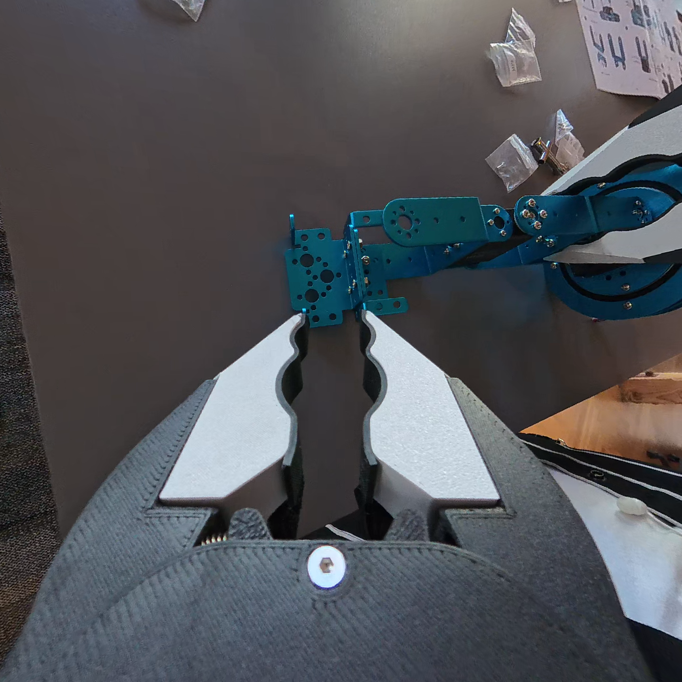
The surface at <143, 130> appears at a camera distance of 160 mm.
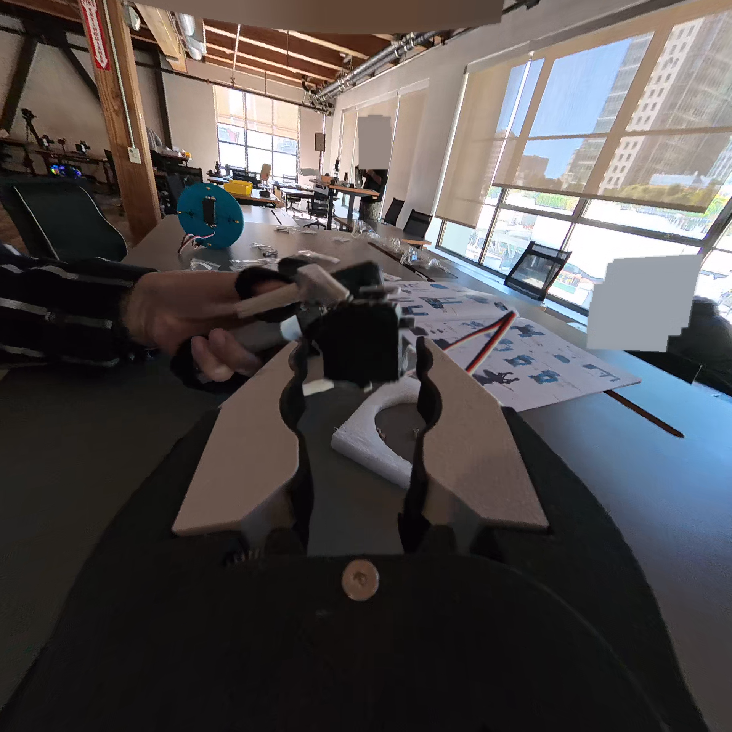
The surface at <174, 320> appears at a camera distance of 232 mm.
